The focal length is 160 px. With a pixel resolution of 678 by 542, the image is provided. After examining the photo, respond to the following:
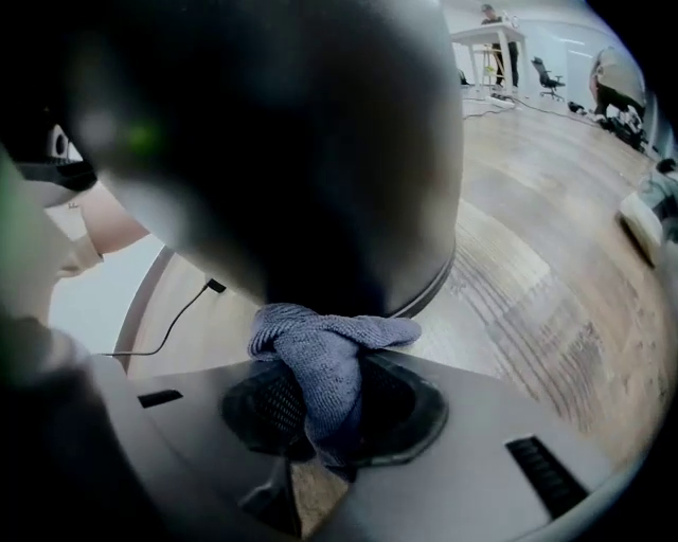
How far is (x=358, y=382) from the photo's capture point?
0.253 ft

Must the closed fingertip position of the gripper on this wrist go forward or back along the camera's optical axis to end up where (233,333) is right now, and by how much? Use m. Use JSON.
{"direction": "forward", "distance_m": 0.064}

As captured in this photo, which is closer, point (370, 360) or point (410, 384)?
point (410, 384)

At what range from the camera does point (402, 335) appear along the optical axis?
90 millimetres

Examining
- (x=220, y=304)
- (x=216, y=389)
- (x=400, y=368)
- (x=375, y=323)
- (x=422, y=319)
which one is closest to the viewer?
(x=216, y=389)

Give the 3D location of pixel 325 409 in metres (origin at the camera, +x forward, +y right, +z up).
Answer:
(0.066, -0.006, -0.072)

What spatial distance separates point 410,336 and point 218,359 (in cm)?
21.7

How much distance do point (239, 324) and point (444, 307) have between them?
218 millimetres

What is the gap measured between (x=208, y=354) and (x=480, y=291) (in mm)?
312

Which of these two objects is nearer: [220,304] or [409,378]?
[409,378]

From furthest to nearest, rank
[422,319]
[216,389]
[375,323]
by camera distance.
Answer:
[422,319] → [375,323] → [216,389]

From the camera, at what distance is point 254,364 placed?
70 mm

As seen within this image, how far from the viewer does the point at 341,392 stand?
0.068 meters

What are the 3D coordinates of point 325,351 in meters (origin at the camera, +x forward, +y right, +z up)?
(0.069, -0.006, -0.039)

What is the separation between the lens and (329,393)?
66 millimetres

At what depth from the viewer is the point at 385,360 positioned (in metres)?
0.074

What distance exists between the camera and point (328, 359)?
0.068 m

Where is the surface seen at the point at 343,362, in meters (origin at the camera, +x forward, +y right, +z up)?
(0.072, 0.003, -0.047)

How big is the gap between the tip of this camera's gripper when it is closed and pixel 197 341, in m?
0.240

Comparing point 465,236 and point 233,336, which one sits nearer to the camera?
point 465,236

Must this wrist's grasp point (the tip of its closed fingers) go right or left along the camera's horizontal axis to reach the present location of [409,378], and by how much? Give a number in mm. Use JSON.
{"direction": "right", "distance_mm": 37}

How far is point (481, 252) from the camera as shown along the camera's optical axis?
0.112 meters

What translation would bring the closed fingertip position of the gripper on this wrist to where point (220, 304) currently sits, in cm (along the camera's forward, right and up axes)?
(11.1, -17.9, -0.5)

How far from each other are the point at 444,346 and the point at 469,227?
118 mm

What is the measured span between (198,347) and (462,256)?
0.353m

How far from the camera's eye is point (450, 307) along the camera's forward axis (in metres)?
0.101

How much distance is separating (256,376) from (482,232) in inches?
7.98
